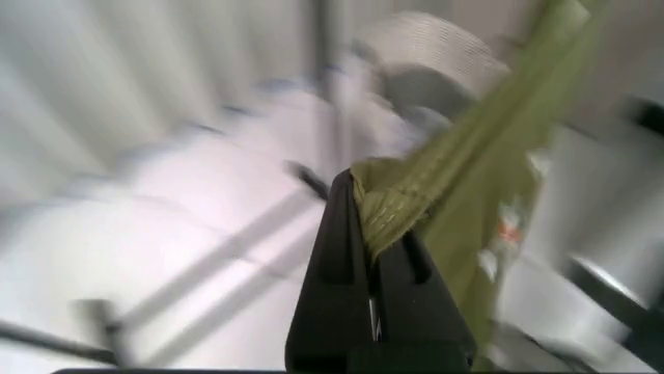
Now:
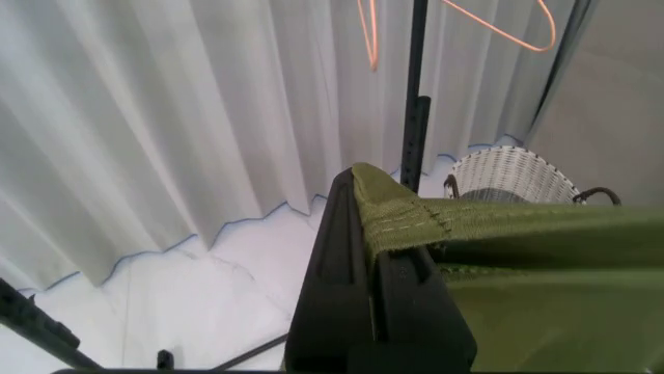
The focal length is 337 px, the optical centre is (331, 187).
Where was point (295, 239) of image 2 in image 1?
[217, 160]
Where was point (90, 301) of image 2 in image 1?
out of view
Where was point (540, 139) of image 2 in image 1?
[446, 20]
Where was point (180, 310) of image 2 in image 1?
[103, 257]
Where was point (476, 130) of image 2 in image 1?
[386, 19]
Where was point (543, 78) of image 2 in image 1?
out of view
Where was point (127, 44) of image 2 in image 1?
out of view
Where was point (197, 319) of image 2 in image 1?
[126, 261]
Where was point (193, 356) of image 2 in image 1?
[132, 297]
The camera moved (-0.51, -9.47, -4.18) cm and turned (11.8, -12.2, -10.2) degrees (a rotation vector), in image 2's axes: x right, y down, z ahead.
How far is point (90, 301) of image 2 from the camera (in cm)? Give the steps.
In image 1: out of view, so can't triangulate
Depth by eye ≈ 118.5 cm
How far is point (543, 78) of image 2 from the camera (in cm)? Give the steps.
In image 1: out of view, so can't triangulate
Depth by eye ≈ 151.6 cm
